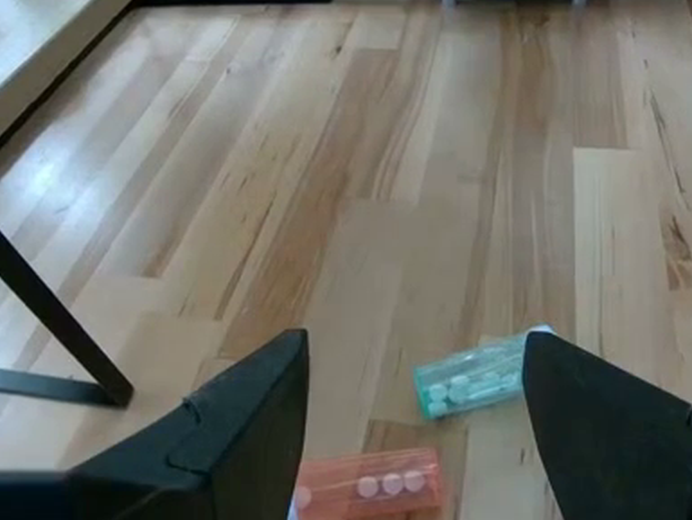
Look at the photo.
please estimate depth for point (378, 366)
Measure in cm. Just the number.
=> 27.0
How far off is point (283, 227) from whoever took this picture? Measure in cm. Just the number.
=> 33.9
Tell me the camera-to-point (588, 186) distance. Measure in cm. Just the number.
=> 32.4
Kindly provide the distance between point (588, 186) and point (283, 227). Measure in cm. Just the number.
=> 17.6
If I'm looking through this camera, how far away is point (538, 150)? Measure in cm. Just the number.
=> 35.0
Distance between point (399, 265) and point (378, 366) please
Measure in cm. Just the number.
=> 6.1
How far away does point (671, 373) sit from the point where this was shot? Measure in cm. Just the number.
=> 24.4
